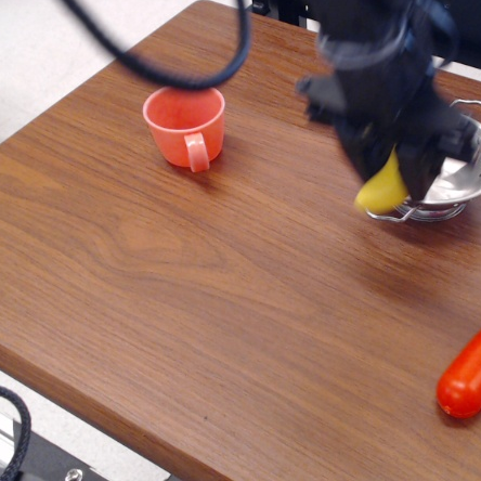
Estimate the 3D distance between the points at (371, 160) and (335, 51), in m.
0.092
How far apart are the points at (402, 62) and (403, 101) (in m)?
0.021
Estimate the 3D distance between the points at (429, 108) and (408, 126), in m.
0.014
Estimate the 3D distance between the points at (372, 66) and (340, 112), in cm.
5.6
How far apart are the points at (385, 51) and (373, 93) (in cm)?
2.6
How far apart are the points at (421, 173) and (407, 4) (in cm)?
9.1
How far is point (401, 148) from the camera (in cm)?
33.5
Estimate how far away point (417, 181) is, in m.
0.344
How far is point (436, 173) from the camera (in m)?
0.374
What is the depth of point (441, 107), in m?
0.320
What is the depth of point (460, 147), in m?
0.319
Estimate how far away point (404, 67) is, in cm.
30.9
